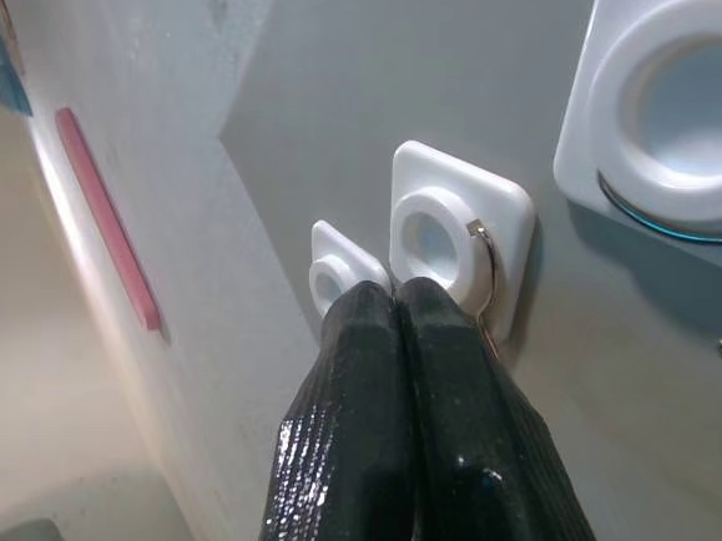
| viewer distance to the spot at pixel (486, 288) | 11.3 centimetres |
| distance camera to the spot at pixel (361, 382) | 6.3 centimetres |
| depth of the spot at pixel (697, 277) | 7.8 centimetres |
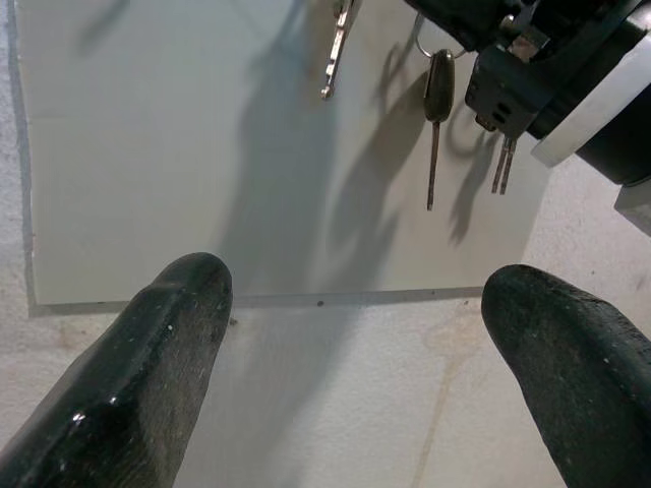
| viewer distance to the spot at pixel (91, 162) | 17.3 centimetres |
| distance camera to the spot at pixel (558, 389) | 7.3 centimetres |
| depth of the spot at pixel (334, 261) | 24.2 centimetres |
